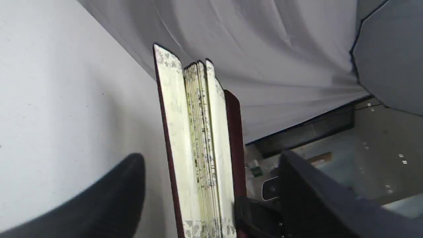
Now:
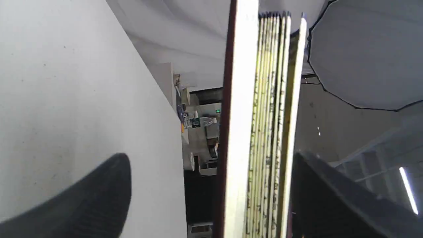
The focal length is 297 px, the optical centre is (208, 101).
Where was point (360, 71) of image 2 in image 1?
[418, 79]
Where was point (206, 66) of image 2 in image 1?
[254, 114]
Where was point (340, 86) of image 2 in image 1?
[401, 100]
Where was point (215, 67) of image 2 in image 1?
[264, 113]
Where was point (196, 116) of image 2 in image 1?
[256, 165]
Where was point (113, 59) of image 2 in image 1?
[149, 104]
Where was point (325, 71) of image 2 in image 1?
[380, 89]
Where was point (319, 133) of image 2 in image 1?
[403, 161]
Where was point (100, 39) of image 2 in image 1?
[134, 88]
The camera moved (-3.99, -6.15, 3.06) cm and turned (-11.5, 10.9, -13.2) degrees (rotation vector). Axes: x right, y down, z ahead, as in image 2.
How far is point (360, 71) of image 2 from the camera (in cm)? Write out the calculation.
Match in image 1: (418, 79)
Lens distortion: small
Corrected for the turn = (418, 79) rotated by (11.5, -10.9, 13.2) degrees = (352, 62)
Shift in y = 62 - 71 = -9 px, too small to triangulate
Depth ≈ 195.2 cm
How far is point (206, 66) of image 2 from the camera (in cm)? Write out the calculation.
Match in image 1: (254, 114)
Lens distortion: small
Corrected for the turn = (254, 114) rotated by (11.5, -10.9, 13.2) degrees = (200, 58)
Shift in y = 58 - 66 = -8 px, too small to triangulate
Depth ≈ 224.5 cm
